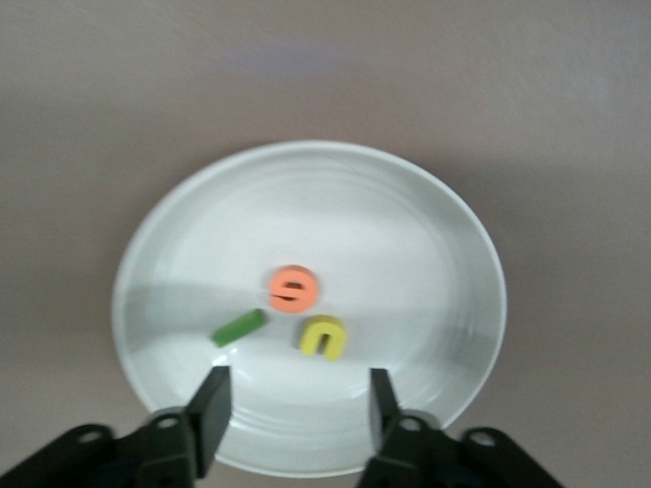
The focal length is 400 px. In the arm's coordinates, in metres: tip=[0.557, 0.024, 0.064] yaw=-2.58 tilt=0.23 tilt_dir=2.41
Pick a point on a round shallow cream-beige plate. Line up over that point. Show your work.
Round shallow cream-beige plate: at (407, 245)
Spot straight below the gripper: (300, 316)
Error right in the picture ≈ 0.056 m
Error up in the picture ≈ 0.043 m
Picture right, in the arm's axes = (cos(yaw), sin(yaw)) = (cos(-2.58), sin(-2.58)) = (-0.846, -0.533)
Picture up, in the arm's axes = (-sin(yaw), cos(yaw)) = (0.533, -0.846)
Move = error right * picture right + error up * picture up = 0.056 * (-0.846, -0.533) + 0.043 * (0.533, -0.846) = (-0.024, -0.066) m
Goal = tip + move = (0.557, 0.024) + (-0.024, -0.066) = (0.533, -0.042) m
Length of the move = sqrt((-0.024)^2 + (-0.066)^2) = 0.070 m
Already lined up (within 0.02 m)? 0.070 >= 0.02, so no
